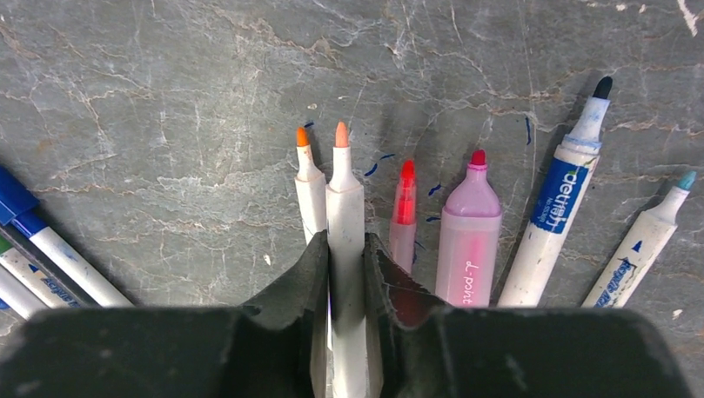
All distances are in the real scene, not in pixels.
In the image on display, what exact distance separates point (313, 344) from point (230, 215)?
4.36 inches

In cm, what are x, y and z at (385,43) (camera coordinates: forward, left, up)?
(13.8, -1.2, 5.8)

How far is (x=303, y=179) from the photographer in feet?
0.500

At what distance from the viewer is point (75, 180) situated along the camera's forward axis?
6.67 inches

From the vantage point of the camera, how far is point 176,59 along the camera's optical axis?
14.6 cm

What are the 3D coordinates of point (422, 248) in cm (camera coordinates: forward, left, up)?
(16.8, -3.2, -2.2)

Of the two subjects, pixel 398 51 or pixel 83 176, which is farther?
pixel 83 176

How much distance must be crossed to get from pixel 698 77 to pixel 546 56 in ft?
0.181

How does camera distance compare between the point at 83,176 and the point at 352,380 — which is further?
the point at 83,176

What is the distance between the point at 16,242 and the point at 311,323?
185mm

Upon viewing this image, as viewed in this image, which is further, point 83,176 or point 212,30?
point 83,176

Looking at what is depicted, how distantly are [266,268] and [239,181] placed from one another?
0.145 ft

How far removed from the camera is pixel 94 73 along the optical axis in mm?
151

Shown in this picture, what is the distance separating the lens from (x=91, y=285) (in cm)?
18.1

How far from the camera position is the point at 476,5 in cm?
13.2

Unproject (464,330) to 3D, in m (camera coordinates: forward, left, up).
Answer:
(0.034, -0.010, -0.012)

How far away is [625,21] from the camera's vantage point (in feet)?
0.426

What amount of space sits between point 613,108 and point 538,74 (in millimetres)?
32

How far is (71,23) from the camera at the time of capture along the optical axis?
0.473 ft

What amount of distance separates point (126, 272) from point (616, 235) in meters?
0.228

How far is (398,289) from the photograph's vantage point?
8.9 cm
